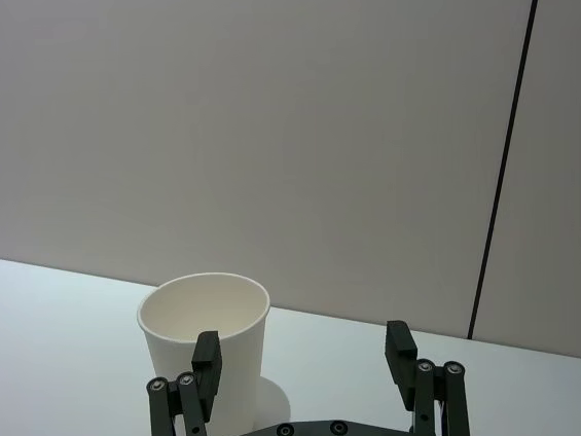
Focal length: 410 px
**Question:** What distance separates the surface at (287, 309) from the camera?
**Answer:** around 18.7 inches

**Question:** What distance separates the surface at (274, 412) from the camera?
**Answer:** around 13.2 inches

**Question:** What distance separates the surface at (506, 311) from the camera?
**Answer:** around 15.6 inches

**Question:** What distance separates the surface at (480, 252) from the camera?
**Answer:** around 15.1 inches

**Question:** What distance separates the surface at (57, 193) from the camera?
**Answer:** around 20.4 inches

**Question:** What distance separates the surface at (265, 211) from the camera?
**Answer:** around 17.2 inches

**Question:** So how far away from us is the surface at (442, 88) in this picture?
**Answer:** around 13.4 inches

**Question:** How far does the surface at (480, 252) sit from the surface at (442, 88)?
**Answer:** around 6.2 inches

